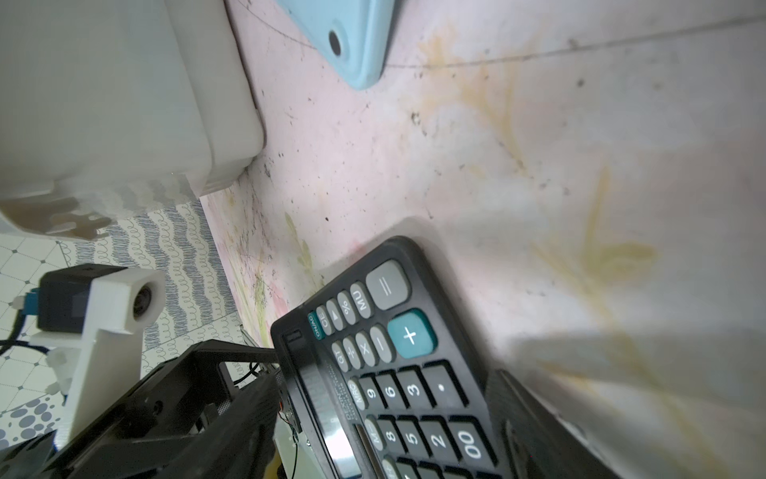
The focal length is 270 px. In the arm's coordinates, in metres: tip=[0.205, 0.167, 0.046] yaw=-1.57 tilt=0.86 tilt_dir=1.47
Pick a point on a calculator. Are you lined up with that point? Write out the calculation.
Calculator: pixel (384, 371)
Spot straight below the gripper: (425, 351)
Error right in the image ≈ -0.022 m
Error up in the image ≈ -0.026 m
Image right, in the arm's axes = (cos(yaw), sin(yaw)) = (cos(-1.57), sin(-1.57)) = (0.001, -1.000)
Image up, in the arm's axes = (-sin(yaw), cos(yaw)) = (1.000, 0.001)
Move = error right × image right + error up × image up = -0.022 × (0.001, -1.000) + (-0.026) × (1.000, 0.001) = (-0.026, 0.022) m
Target = tip + move = (0.205, 0.167) + (-0.026, 0.022) = (0.179, 0.189) m
Distance to move = √((-0.026)² + 0.022²) = 0.034 m
Lined up (within 0.02 m)? 0.034 ≥ 0.02, so no
